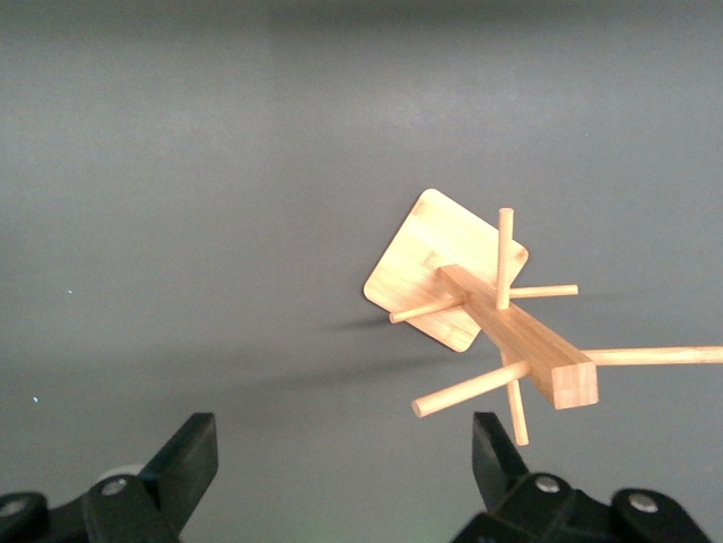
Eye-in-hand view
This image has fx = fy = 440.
Measured from the camera, pixel <432, 94> is 53.8 cm away.
The distance from the camera to pixel <604, 451> comes out to 62.1 cm.
Pixel <388, 156> is at a depth of 54.7 cm.
Straight-line distance, pixel <388, 156> to pixel <639, 20>: 35.2 cm.
In this image, the depth of pixel <639, 20> is roughly 53.5 cm.
The distance between the lens and pixel <123, 371> is 57.5 cm.
